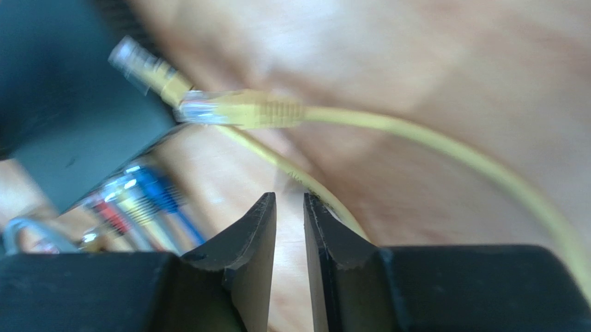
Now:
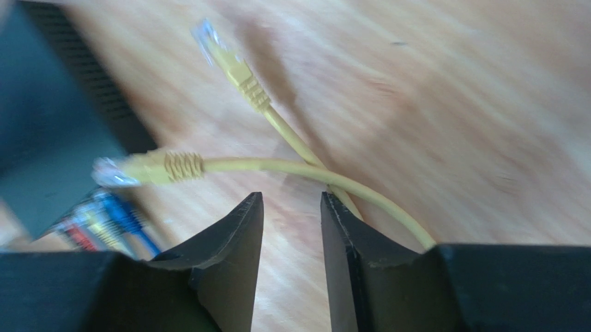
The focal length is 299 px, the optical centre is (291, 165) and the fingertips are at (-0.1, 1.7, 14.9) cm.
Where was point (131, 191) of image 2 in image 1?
[167, 165]
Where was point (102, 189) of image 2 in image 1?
[136, 162]
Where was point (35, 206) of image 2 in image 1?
[61, 175]
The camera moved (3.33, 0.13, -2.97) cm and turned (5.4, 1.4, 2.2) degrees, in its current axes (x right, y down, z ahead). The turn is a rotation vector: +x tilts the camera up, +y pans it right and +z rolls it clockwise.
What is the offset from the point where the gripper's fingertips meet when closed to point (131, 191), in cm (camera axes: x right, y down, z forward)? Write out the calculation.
In image 1: (167, 165)
Lens distortion: small
Corrected for the turn = (167, 165) rotated by (-5.4, -1.4, -2.2) degrees = (158, 198)
Shift in x = 158 - 131 = 27 px
Pixels from centre = 158 - 291 = -133 px
Depth = (focal length * move right - pixels from centre * move ahead) / shift = (299 * 3.33 - (-133) * (-2.97)) / 27 = (995.67 - 395.01) / 27 = 600.66 / 27 = 22.2 cm
Right of the camera ≈ -12.0 cm
Down from the camera ≈ 2.0 cm
From the fingertips = (right, down, depth) - fingertips = (-12.0, 2.0, 22.2) - (-0.1, 1.7, 14.9) = (-11.9, 0.3, 7.3) cm
Is that point where the fingertips would close? no
